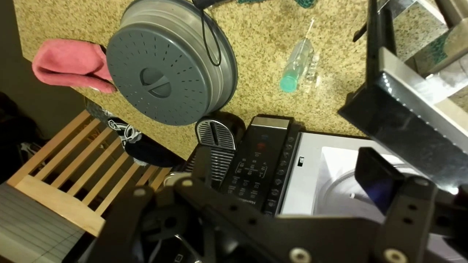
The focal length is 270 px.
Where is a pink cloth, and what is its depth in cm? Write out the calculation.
Location: (73, 62)
Opposite edges: (72, 87), (79, 40)
Size in the image = √((79 − 72)² + (87 − 40)²) = 48 px
Real size ≈ 11.2 cm
Distance from the camera = focal length × real size / size in the image = 270 × 11.2 / 48 = 63.0 cm
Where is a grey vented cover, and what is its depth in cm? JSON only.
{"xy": [172, 69], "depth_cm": 46.0}
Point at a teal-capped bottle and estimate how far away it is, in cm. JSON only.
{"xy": [294, 69], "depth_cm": 36.8}
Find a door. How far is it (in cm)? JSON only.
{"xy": [412, 120], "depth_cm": 14.2}
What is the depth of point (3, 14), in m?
2.010
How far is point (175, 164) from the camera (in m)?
1.109
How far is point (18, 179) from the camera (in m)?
0.976
